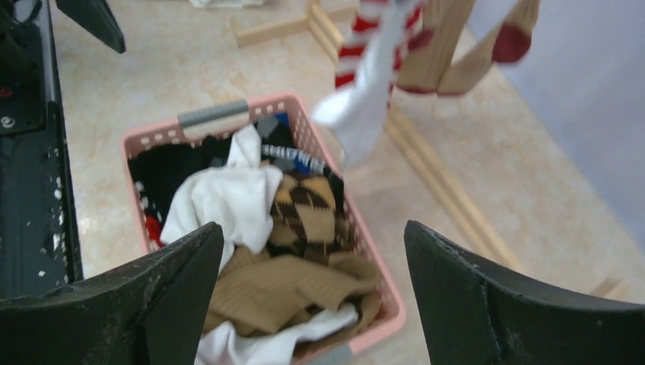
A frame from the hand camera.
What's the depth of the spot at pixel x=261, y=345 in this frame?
Approx. 31.0 cm.

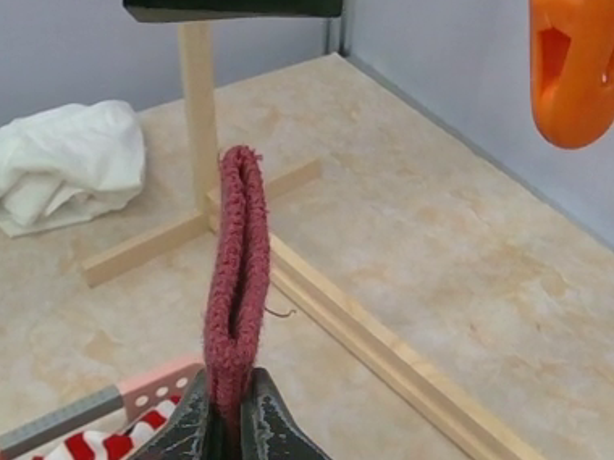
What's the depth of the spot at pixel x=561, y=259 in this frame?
Approx. 67.3 cm.

